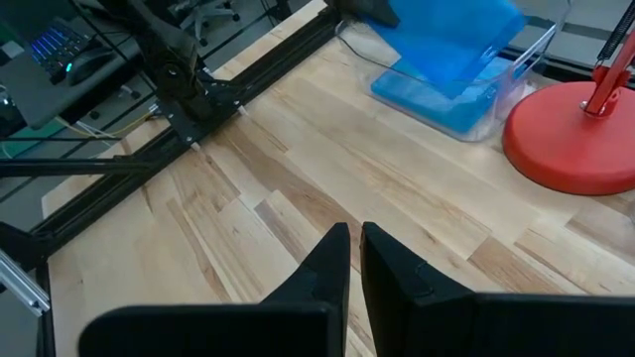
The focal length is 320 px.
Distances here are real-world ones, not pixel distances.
- line length the spot at (x=19, y=336) to the spot at (x=110, y=120): 264.3 centimeters
- farther from lens, the spot at (x=462, y=304) or the spot at (x=325, y=164): the spot at (x=325, y=164)
- distance from camera to the spot at (x=9, y=270): 46.7 centimeters
- the spot at (x=110, y=120) or the spot at (x=406, y=84) farther away: the spot at (x=110, y=120)
- distance from camera to the spot at (x=19, y=336): 45.9 centimeters
- real distance the spot at (x=9, y=270) to the spot at (x=325, y=164): 49.1 centimeters
